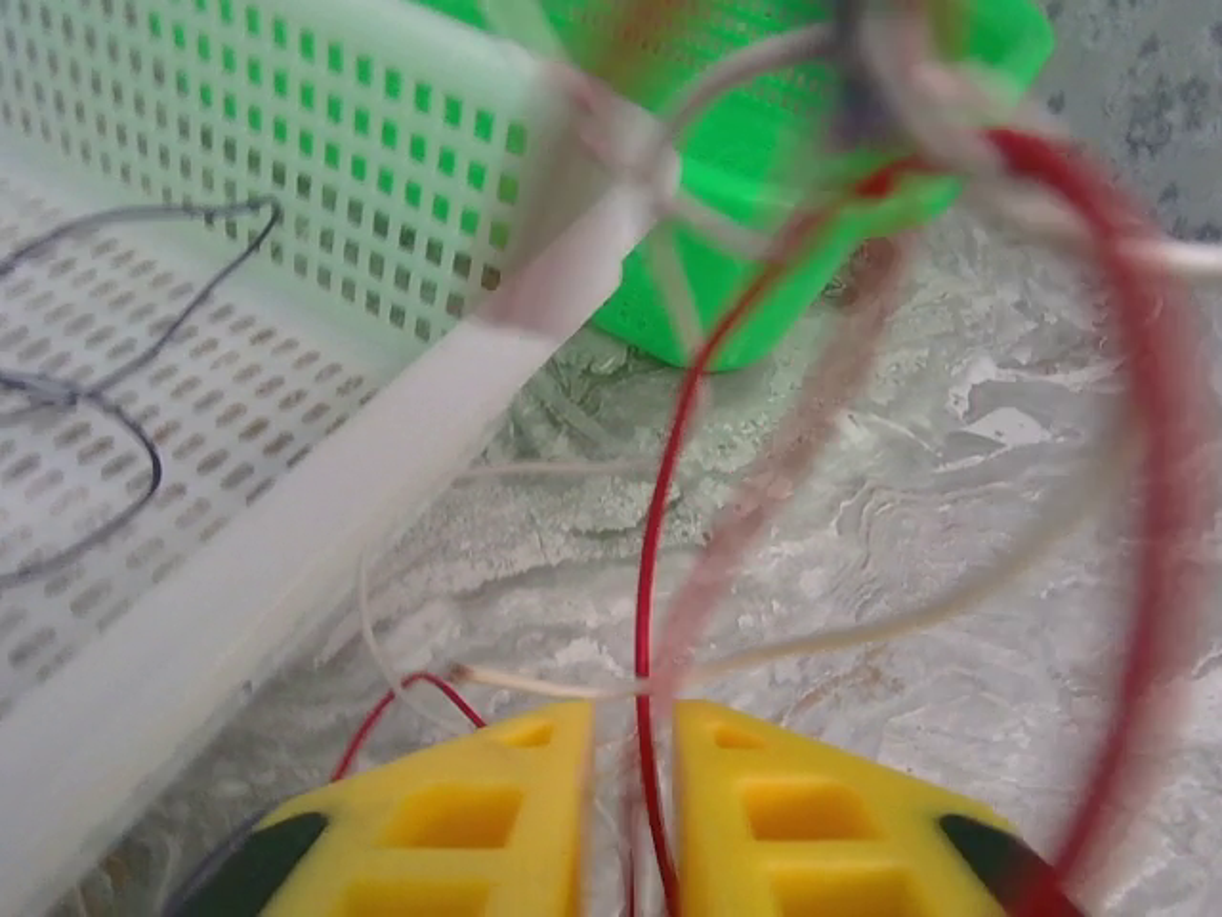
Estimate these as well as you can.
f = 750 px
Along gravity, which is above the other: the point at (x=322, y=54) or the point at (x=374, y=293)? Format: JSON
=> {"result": "point at (x=322, y=54)"}
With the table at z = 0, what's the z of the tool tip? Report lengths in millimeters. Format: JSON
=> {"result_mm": 101}
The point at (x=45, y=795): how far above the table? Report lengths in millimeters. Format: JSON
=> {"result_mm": 105}
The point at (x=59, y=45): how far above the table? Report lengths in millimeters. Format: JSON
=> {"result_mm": 56}
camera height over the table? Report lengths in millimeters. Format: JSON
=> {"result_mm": 194}
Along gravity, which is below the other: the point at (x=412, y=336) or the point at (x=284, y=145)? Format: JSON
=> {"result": "point at (x=412, y=336)"}
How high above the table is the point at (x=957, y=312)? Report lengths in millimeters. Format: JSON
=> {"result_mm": 0}
